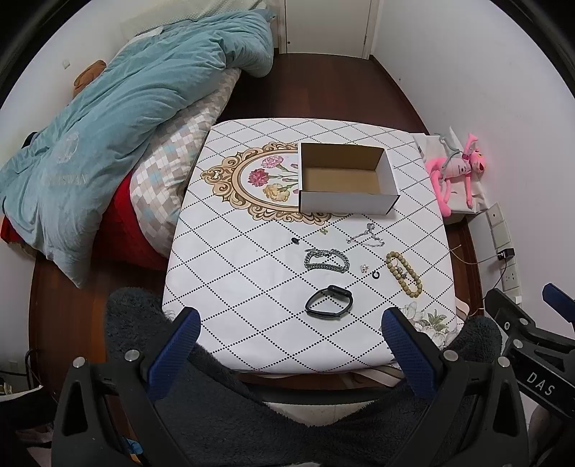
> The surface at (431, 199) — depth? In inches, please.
16.9 in
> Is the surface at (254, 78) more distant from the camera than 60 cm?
yes
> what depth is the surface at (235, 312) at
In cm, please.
35.3 cm
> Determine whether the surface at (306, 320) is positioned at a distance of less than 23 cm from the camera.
no
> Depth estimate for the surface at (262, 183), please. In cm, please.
44.8 cm
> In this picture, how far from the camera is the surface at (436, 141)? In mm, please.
813 mm
